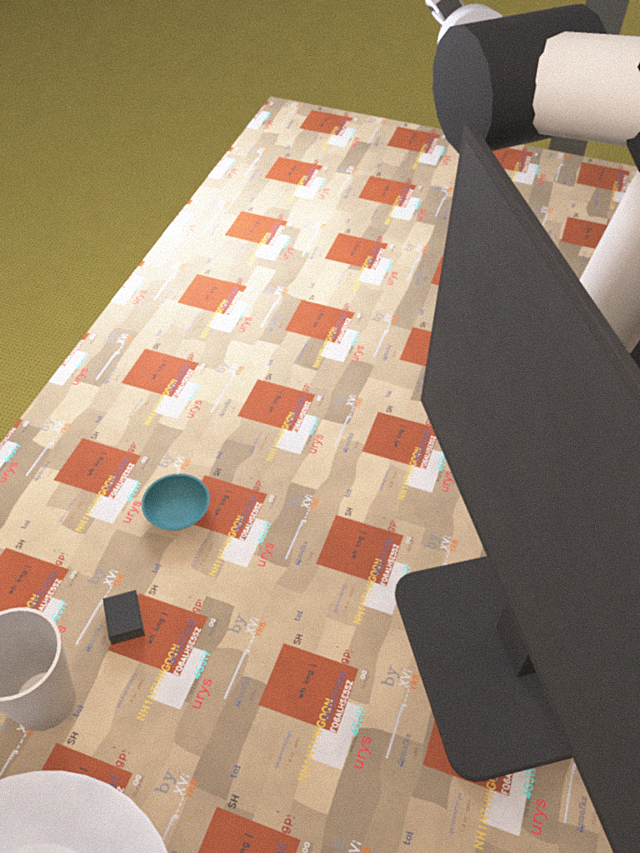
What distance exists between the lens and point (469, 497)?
0.80 m

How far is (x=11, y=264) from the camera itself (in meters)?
2.29

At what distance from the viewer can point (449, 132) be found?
0.71 meters

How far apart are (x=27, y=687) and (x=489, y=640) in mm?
465

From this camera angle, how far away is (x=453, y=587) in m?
0.85

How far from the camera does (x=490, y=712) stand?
0.77 m

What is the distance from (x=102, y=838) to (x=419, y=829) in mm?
280

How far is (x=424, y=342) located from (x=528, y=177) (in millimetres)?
452

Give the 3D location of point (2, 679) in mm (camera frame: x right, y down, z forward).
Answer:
(-301, 239, 754)

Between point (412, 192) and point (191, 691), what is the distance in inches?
34.99

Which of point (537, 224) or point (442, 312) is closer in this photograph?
point (537, 224)

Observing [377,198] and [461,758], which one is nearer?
[461,758]

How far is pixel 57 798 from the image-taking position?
2.333 ft

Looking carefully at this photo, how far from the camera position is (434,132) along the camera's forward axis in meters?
1.44

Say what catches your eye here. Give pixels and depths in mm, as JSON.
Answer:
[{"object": "bowl", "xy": [175, 501], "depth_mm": 927}, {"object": "block", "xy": [123, 617], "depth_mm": 820}]

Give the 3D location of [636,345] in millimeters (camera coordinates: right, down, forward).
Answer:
(320, -82, 805)

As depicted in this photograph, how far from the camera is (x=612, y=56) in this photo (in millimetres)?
603

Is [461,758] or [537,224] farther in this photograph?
[461,758]
